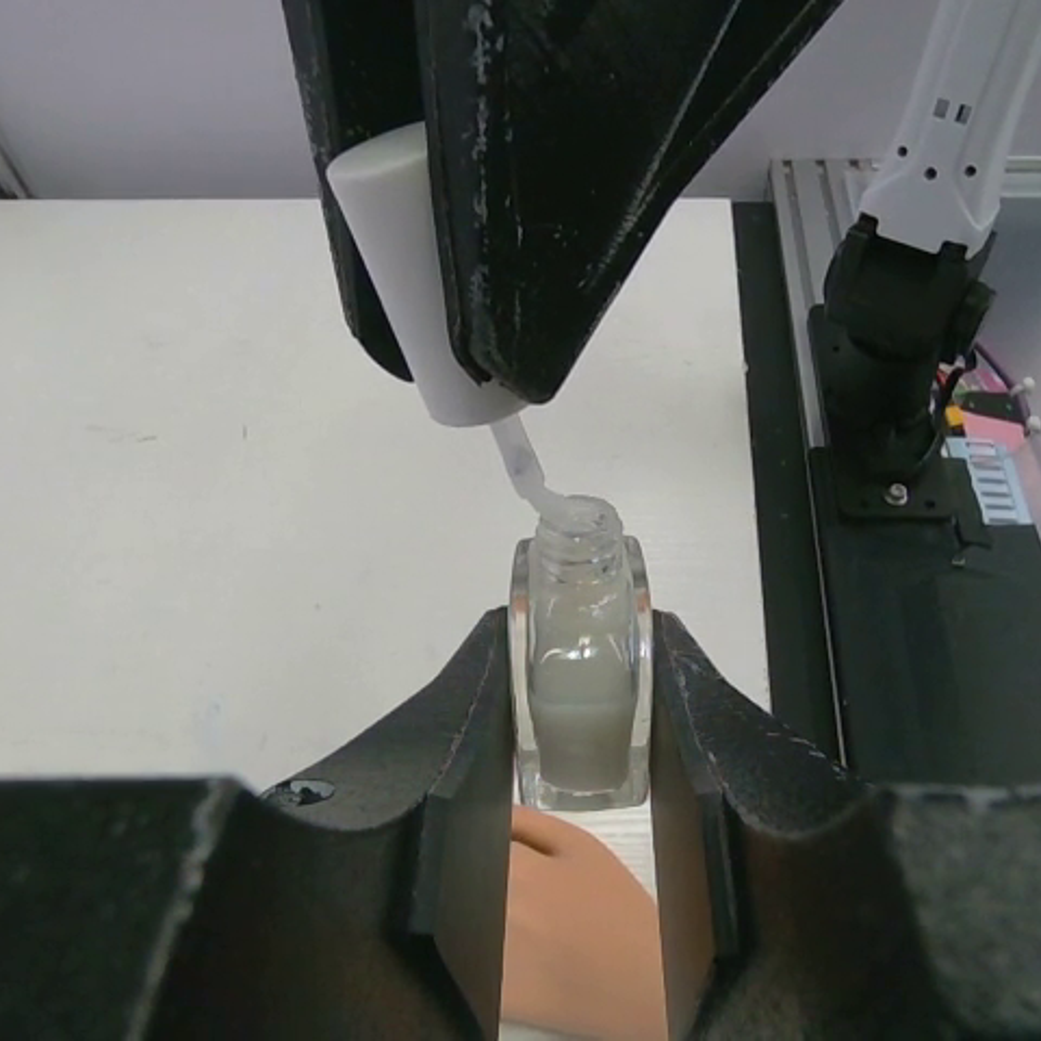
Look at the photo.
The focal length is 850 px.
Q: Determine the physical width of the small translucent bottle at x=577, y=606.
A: 0.8 inches.
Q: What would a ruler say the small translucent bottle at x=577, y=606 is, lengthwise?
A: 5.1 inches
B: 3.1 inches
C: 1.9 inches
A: C
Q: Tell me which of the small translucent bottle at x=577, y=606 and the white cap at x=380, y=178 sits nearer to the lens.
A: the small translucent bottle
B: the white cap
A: B
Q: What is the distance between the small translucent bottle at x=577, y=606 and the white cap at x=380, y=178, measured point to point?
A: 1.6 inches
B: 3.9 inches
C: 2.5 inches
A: C
